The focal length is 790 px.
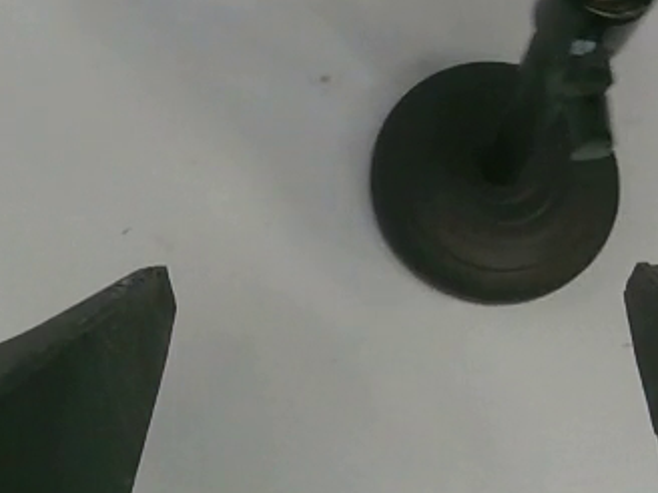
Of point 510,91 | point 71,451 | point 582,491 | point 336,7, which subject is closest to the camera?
point 71,451

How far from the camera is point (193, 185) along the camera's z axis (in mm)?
358

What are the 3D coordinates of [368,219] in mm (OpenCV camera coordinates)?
(18, -12, 351)

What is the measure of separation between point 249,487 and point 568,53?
217 mm

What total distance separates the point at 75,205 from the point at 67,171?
0.02 meters

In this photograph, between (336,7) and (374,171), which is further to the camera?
(336,7)

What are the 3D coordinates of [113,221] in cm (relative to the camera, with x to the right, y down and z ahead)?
(-9.4, -1.2, 35.5)

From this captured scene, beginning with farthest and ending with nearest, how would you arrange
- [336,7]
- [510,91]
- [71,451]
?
[336,7] > [510,91] > [71,451]

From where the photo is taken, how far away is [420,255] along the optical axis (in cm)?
33.9

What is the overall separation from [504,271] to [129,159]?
0.17 m

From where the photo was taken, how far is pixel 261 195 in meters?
0.36

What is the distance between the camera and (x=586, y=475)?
32.2cm

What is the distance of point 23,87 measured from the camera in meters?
0.37

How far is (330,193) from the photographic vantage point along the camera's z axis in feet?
1.16

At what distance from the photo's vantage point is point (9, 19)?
38.0cm

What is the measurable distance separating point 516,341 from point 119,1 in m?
0.25

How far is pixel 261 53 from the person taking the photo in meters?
0.37

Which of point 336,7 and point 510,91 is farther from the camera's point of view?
point 336,7

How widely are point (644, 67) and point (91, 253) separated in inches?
10.69

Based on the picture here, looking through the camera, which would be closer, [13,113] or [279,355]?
[279,355]

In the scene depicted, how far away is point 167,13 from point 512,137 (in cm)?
18.4

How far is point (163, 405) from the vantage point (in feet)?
1.10

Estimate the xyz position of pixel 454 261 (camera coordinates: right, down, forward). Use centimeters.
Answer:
(5.4, 0.6, 33.7)
